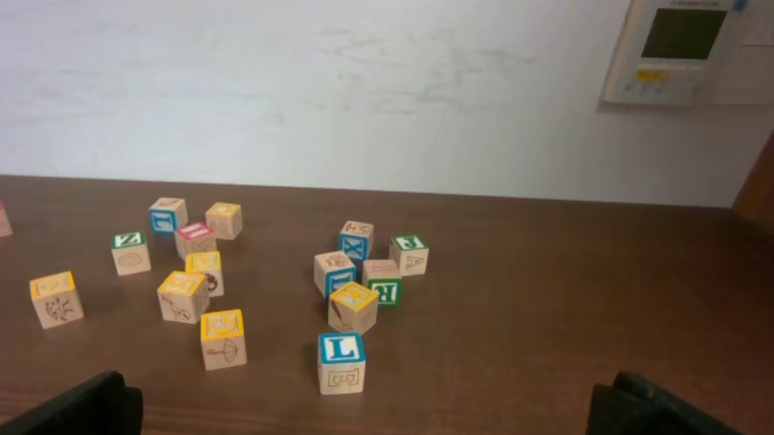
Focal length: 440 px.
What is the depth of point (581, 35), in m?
0.54
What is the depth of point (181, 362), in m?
0.34
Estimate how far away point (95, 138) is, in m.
0.61
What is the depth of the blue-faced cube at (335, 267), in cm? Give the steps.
True size ≈ 3.9 cm
Edge pixels: (315, 281), (349, 259)
Size in pixels = √((349 − 315)² + (281 − 259)²) = 40 px
Distance = focal length × true size / size in pixels = 440 × 3.9 / 40 = 42.9 cm
